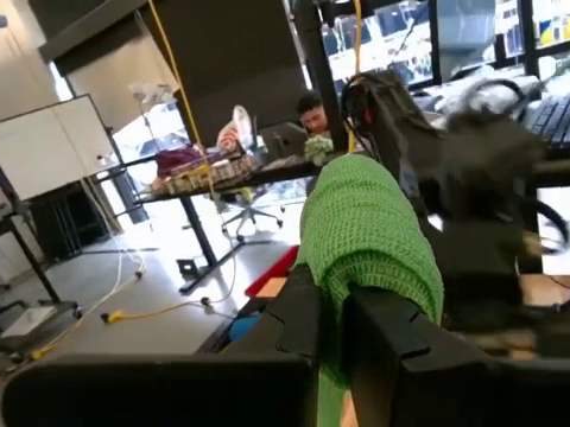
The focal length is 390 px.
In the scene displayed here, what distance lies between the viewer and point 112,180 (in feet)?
14.88

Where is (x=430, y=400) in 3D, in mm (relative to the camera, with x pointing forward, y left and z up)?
(54, -21, -27)

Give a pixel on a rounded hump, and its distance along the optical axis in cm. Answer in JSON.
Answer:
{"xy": [367, 225], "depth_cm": 9.7}

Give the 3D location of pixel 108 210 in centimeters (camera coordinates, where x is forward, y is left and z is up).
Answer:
(456.5, 209.6, 3.5)

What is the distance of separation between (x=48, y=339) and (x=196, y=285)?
3.831 ft

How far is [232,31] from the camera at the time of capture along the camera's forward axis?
11.149ft

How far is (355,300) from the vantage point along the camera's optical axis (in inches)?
3.31

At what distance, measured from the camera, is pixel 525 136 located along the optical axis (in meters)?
0.28

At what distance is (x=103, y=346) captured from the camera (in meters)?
2.56

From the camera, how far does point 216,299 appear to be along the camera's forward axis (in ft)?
8.89

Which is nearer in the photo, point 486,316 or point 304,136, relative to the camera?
point 486,316

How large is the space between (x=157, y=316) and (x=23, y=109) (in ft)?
9.90

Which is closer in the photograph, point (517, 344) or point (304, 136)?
point (517, 344)

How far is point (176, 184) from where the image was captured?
2492 millimetres

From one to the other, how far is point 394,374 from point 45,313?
3666mm

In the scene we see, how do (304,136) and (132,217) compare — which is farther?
(132,217)

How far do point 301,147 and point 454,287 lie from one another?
2.03 metres

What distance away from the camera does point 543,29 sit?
8.616ft
